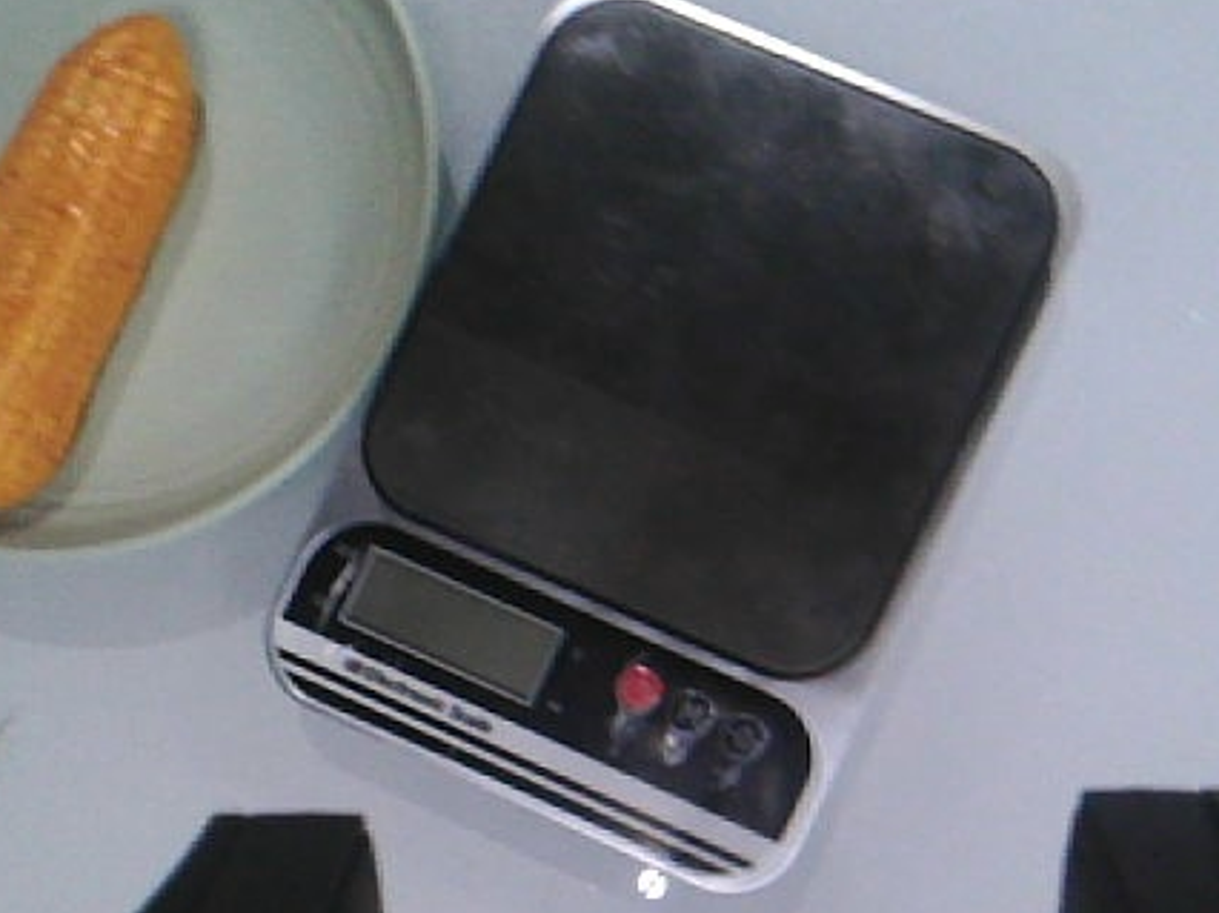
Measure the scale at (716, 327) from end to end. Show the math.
Real size ~ 19.7 cm
Edge pixels: (509, 794), (839, 66)
Apparent size = sqrt((839 - 509)**2 + (794 - 66)**2) = 799 px
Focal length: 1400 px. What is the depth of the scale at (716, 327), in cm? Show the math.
Distance from the camera = focal length * real size / apparent size = 1400 * 19.7 / 799 = 34.5 cm
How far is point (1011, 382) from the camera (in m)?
0.37
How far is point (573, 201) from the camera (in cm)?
34.4
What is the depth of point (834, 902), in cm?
37.1
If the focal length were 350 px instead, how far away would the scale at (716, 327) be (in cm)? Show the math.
Distance from the camera = focal length * real size / apparent size = 350 * 19.7 / 799 = 8.6 cm
